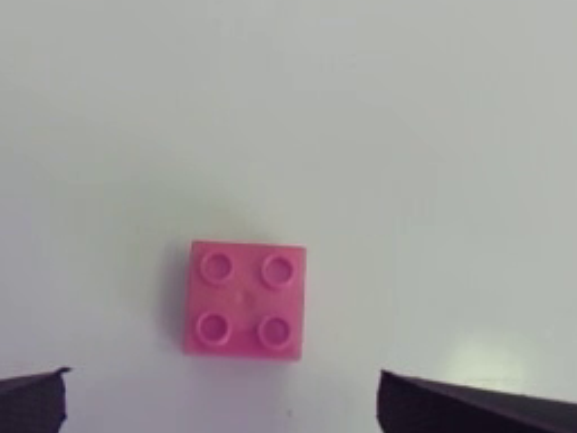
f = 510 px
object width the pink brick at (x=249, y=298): 3 cm
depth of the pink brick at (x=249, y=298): 14 cm
